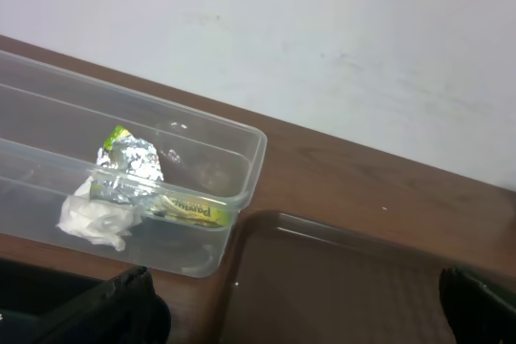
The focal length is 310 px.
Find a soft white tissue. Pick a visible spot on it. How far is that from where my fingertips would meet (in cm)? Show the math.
Where the fingertips would meet: pixel (292, 282), depth ≈ 9.5 cm
Soft white tissue: pixel (95, 220), depth ≈ 25.3 cm
Forward = object depth - fingertip depth = 25.3 - 9.5 = 15.8 cm
Right of the fingertips ≈ -16.4 cm
Down from the fingertips ≈ 0.5 cm
Distance = √(forward² + right² + down²) = √(15.8² + (-16.4)² + 0.5²) = 22.8 cm
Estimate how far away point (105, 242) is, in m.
0.252
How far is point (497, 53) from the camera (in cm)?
53.7
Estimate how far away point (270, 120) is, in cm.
59.1
